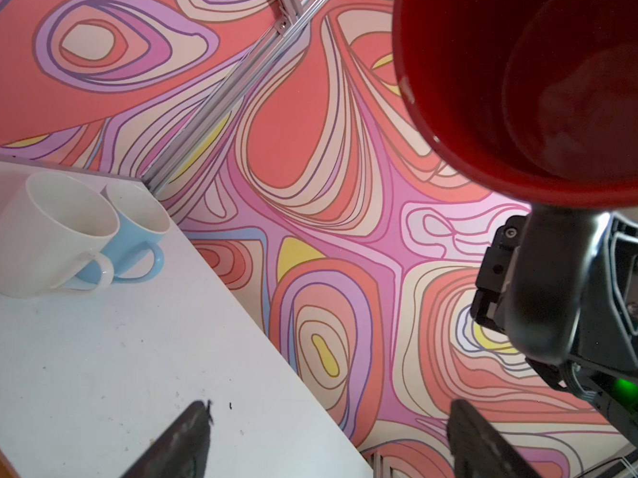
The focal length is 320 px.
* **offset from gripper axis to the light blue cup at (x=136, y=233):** left 0.217 m; down 0.073 m
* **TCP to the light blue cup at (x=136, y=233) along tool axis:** 0.272 m
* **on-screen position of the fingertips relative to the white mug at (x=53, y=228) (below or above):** below
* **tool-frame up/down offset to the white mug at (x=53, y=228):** down 0.031 m
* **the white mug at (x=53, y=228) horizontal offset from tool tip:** left 0.237 m
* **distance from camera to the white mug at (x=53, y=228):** 0.280 m
